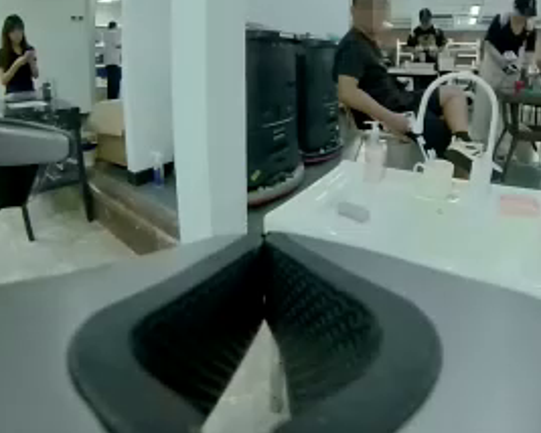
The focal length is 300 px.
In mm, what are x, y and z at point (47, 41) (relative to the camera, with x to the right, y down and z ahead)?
(-3039, -2043, 3068)

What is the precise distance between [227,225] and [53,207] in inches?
70.88

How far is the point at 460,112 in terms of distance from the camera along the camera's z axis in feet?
4.422

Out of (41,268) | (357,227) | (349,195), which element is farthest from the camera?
(41,268)

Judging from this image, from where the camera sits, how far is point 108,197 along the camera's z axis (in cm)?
195.3

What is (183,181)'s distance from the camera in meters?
1.346

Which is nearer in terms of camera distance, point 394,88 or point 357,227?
point 357,227

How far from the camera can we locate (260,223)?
171.1 cm

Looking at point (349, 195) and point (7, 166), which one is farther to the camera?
point (349, 195)

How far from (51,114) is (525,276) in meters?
2.315

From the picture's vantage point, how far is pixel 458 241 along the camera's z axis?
2.366ft

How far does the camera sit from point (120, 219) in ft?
6.292

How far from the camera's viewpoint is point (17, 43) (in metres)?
1.959

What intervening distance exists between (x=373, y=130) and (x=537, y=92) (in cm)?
186.3

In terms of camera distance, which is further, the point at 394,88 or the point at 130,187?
the point at 130,187

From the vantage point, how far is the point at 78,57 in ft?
11.520

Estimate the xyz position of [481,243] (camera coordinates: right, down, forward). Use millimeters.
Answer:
(497, 98, 690)

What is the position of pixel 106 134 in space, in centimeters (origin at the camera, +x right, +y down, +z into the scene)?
(-128.2, -55.8, 217.6)

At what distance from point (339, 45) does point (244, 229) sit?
1.073 meters

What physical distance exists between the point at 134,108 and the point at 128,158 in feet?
1.198

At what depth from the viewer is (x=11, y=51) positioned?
1950 millimetres

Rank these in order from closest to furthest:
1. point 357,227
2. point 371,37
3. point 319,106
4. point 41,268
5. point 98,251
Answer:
point 357,227 < point 371,37 < point 41,268 < point 98,251 < point 319,106

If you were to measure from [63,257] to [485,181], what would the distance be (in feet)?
7.099
